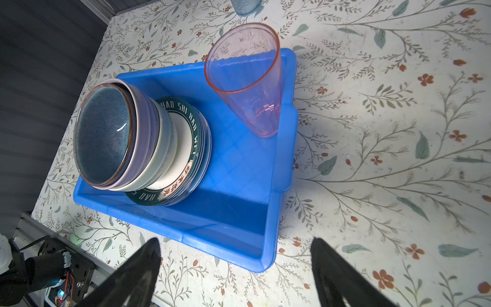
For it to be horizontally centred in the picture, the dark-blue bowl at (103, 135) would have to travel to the right.
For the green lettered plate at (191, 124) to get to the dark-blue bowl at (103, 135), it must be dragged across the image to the left.
